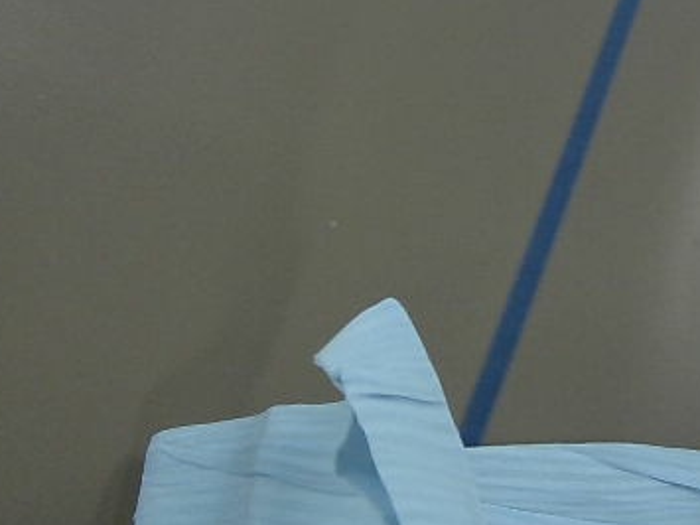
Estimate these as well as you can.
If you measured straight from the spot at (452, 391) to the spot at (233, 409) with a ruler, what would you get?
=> roughly 8.4 centimeters
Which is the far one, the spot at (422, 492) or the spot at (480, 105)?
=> the spot at (480, 105)
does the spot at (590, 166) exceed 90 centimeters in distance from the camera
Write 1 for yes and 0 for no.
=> 0
